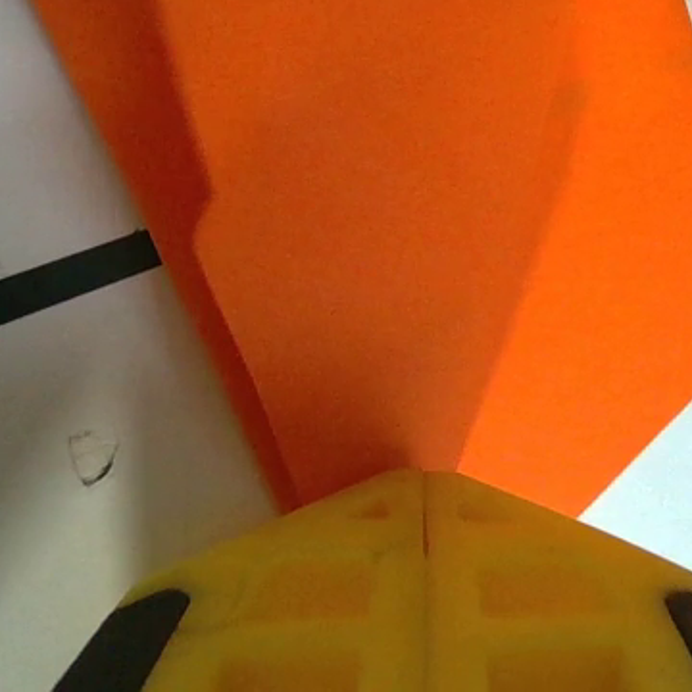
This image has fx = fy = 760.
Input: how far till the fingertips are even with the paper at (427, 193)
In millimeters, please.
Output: Roughly 20 mm
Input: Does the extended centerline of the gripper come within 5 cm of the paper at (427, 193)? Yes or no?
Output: Yes
